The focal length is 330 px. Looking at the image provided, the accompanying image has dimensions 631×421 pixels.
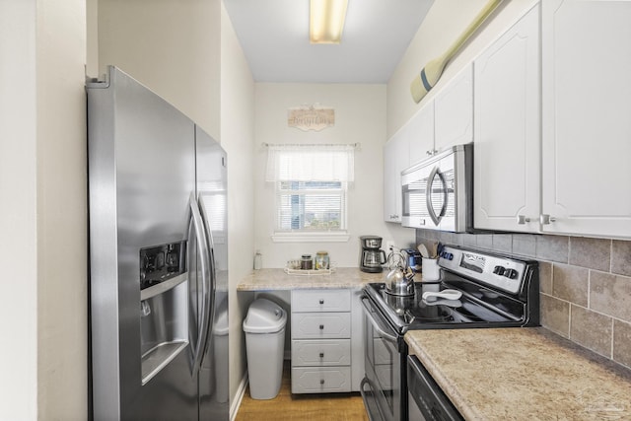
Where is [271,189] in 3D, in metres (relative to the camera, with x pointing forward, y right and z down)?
(3.17, -0.43, -0.20)

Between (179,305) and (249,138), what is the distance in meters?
2.03

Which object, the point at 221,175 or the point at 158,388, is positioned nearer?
the point at 158,388

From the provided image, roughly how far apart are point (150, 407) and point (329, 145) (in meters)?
2.63

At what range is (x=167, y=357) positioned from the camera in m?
1.01

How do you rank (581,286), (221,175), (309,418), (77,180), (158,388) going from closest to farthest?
(77,180) → (158,388) → (581,286) → (221,175) → (309,418)

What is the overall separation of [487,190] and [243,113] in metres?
1.99

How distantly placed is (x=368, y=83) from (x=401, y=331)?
8.41ft

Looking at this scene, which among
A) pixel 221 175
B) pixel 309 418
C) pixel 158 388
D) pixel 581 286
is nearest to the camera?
pixel 158 388

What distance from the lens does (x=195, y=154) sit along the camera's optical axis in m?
1.24

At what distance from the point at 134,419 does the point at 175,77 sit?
1.69m

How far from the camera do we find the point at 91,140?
77 centimetres

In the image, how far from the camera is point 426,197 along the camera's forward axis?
5.23ft

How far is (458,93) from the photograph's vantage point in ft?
4.79

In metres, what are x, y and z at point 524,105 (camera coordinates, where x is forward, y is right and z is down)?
(1.02, 0.65, -0.33)

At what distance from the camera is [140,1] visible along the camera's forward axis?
183cm

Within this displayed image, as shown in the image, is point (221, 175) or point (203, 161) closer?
point (203, 161)

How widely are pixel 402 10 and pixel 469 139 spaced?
4.15 ft

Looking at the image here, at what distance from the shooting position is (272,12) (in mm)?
2137

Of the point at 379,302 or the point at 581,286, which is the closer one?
the point at 581,286

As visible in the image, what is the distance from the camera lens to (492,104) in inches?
47.1

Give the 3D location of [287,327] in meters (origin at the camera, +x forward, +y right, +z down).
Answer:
(3.12, -0.27, 1.12)

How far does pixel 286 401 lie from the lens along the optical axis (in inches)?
95.0
